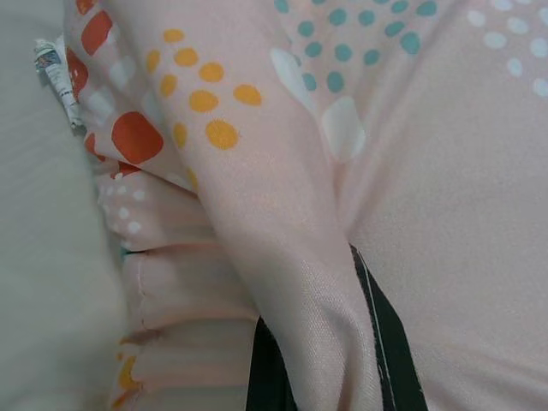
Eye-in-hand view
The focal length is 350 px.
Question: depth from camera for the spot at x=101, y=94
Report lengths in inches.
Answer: 5.6 inches.

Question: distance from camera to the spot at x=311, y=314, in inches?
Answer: 2.4 inches.

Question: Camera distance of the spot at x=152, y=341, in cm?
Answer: 12.3 centimeters.

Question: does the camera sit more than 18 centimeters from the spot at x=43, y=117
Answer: Yep.

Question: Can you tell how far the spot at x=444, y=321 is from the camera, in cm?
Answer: 8.7 centimeters.

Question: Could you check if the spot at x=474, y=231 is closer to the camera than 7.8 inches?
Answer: Yep.

